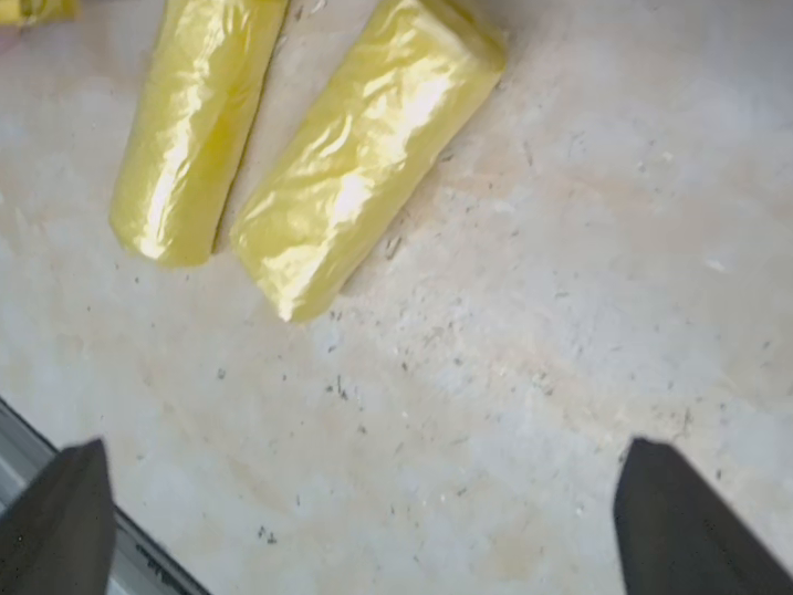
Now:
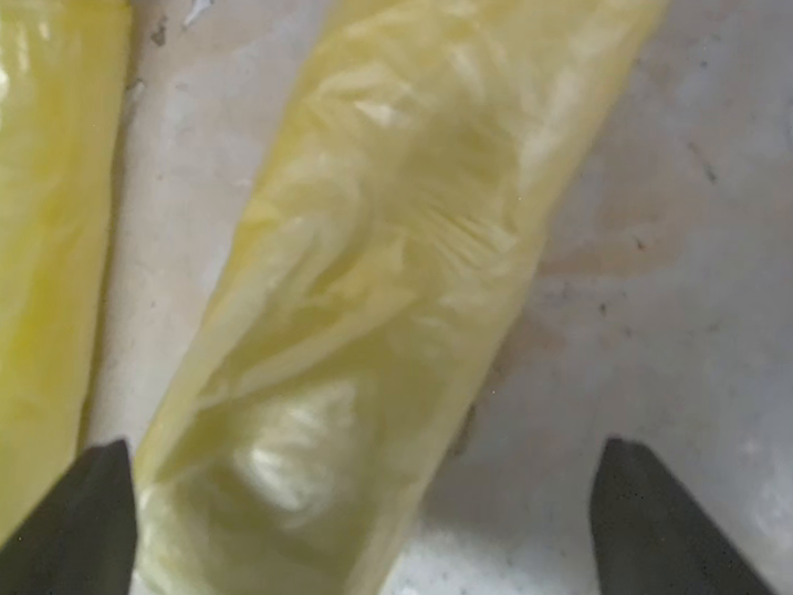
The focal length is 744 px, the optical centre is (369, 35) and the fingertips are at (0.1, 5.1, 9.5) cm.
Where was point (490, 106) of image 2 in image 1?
[407, 95]
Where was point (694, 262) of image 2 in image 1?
[513, 200]
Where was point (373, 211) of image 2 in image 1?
[352, 126]
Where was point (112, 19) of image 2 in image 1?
[276, 5]
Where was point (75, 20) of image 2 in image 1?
[258, 4]
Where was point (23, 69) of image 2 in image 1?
[230, 23]
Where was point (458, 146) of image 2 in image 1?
[390, 108]
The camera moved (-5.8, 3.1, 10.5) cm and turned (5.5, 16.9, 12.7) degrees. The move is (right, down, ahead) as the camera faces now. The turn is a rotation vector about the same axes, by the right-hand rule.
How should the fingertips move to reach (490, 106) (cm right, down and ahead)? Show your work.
Same point in image 1: (407, 95)
Lens distortion: small
With the camera's turn undone = (407, 95) rotated by (-5.5, -16.9, -12.7) degrees = (206, 185)
Parallax in x = 206 - 490 = -284 px
Pixels from centre = 206 - 369 = -163 px
Depth = (focal length × move right - pixels from centre × move ahead) / parallax = (744 × (-5.8) - (-163) × 10.5) / (-284) = (-4315.2 - (-1711.5)) / (-284) = -2603.7 / (-284) = 9.2 cm
Right of the camera = (x - centre x) × depth / focal length = (490 - 369) × 9.2 / 744 = 1.5 cm
Down from the camera = (y - centre y) × depth / focal length = (106 - 35) × 9.2 / 744 = 0.9 cm
From the fingertips = (right, down, depth) - fingertips = (1.5, 0.9, 9.2) - (0.1, 5.1, 9.5) = (1.4, -4.2, -0.3) cm
Between the fingers? no
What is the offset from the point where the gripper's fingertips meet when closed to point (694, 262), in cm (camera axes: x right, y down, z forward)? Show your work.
Same point in image 1: (513, 200)
Lens distortion: small
With the camera's turn undone = (513, 200) rotated by (-5.5, -16.9, -12.7) degrees = (335, 261)
Parallax in x = 335 - 694 = -359 px
Pixels from centre = 335 - 369 = -34 px
Depth = (focal length × move right - pixels from centre × move ahead) / parallax = (744 × (-5.8) - (-34) × 10.5) / (-359) = (-4315.2 - (-357)) / (-359) = -3958.2 / (-359) = 11.0 cm
Right of the camera ≈ 4.8 cm
Down from the camera ≈ 3.1 cm
From the fingertips = (right, down, depth) - fingertips = (4.8, 3.1, 11.0) - (0.1, 5.1, 9.5) = (4.7, -2.0, 1.5) cm
Between the fingers? no
